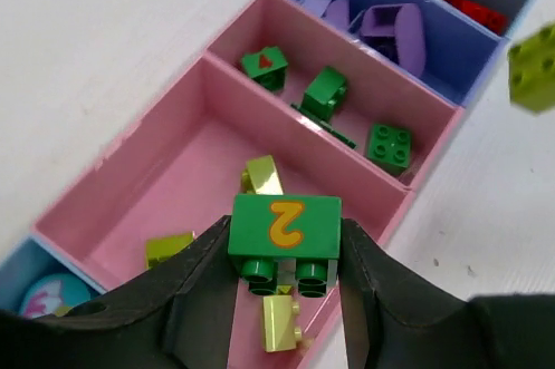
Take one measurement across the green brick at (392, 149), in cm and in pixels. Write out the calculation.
Physical size ~ 3.3 cm
Edge pixels: (367, 144), (410, 154)
Size in pixels = sqrt((410 - 367)**2 + (154 - 144)**2) = 44 px
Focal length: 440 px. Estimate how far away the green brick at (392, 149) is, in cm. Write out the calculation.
Depth = focal length * physical size / size in pixels = 440 * 3.3 / 44 = 33.0 cm
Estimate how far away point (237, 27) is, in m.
0.308
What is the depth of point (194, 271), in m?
0.096
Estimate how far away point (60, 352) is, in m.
0.046
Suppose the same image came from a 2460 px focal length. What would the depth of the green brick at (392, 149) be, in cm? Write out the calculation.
Depth = focal length * physical size / size in pixels = 2460 * 3.3 / 44 = 184.5 cm
